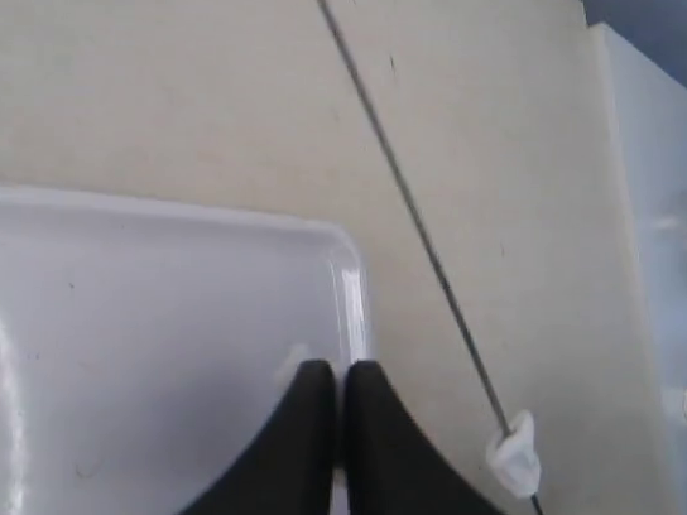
| measured depth of point (581,369) | 0.58 metres |
| point (215,380) z distance from camera | 0.27 metres |
| point (395,39) depth | 0.43 metres |
| point (599,330) observed depth | 0.63 metres |
| far object point (34,39) vs point (264,409) | Point (264,409) |
| point (595,261) distance from viewpoint | 0.66 metres |
